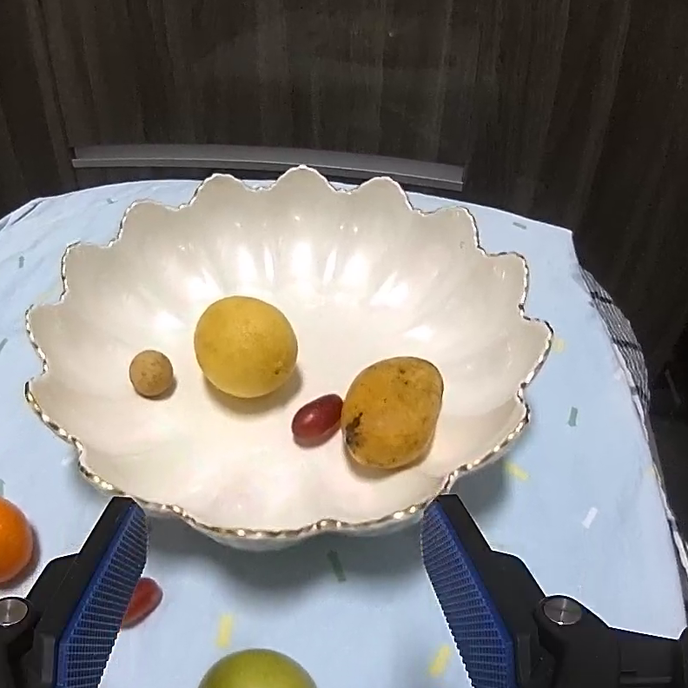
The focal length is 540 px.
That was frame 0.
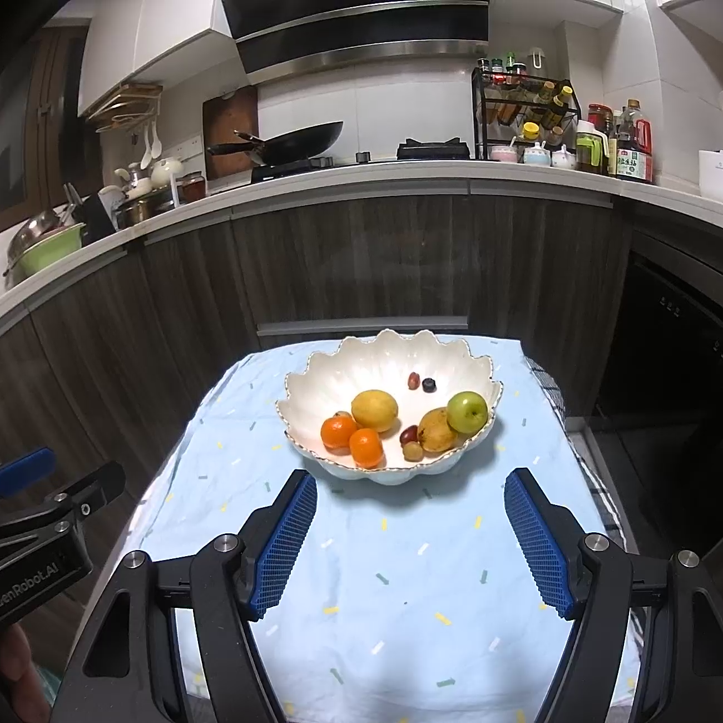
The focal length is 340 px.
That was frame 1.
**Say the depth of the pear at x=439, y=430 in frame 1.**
38.5cm

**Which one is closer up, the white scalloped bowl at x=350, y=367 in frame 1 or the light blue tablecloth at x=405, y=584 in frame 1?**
the light blue tablecloth

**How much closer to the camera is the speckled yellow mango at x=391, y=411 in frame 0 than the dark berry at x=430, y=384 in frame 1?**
25.3cm

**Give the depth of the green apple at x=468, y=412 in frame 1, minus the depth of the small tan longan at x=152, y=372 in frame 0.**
7.3cm

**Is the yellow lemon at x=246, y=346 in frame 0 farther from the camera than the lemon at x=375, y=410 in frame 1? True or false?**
false

